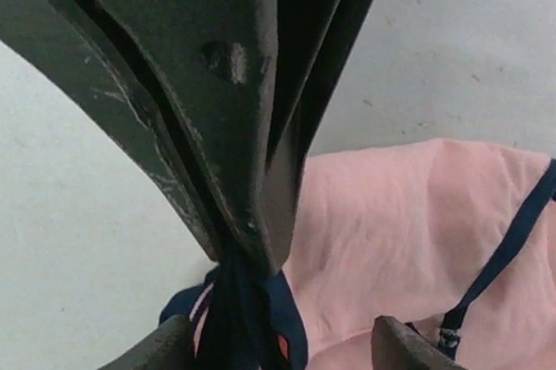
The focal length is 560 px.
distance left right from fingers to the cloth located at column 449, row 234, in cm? Right: 5.9 cm
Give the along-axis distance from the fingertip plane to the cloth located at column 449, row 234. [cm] 5.2 cm
